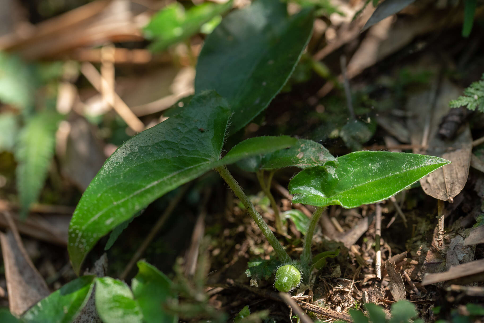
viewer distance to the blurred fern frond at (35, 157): 20.5 cm.
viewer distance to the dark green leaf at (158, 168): 11.1 cm.
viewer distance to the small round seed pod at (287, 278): 11.3 cm.
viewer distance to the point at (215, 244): 15.8 cm.
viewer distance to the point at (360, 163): 11.6 cm.
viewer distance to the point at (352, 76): 18.5 cm.
